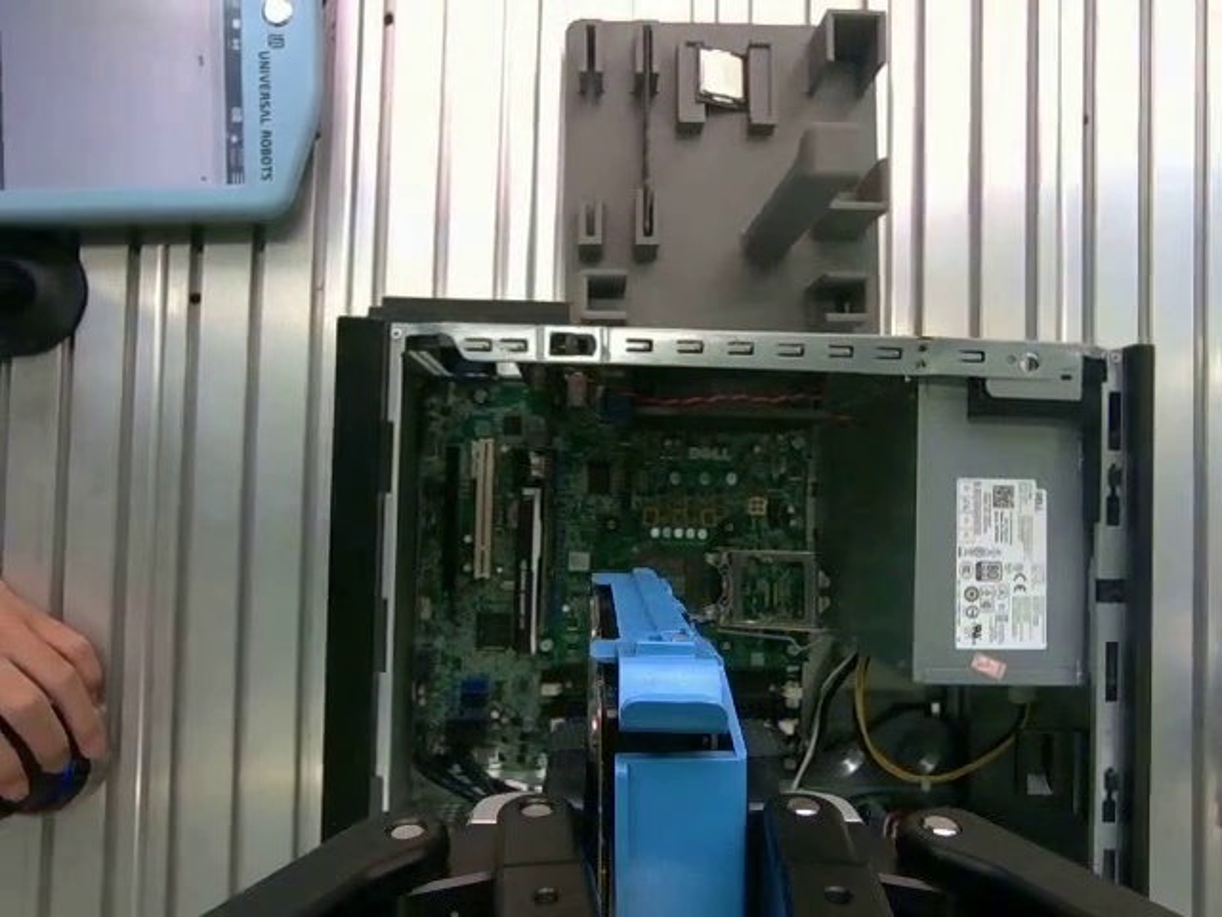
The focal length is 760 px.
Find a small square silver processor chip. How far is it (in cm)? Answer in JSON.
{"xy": [718, 85], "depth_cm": 49.0}
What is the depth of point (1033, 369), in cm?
33.4
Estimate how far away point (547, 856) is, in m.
0.10
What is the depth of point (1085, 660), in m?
0.34
